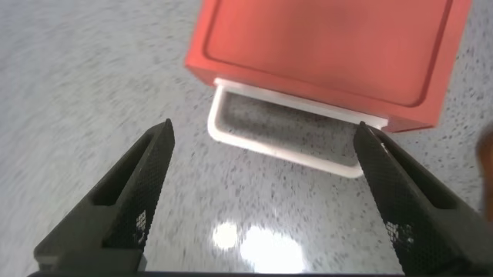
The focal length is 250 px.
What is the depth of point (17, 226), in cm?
31.1
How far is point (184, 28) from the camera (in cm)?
29.0
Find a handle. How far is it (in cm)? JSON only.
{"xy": [279, 151], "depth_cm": 22.4}
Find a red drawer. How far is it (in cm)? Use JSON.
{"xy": [323, 53], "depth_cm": 19.3}
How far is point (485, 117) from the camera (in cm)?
24.0
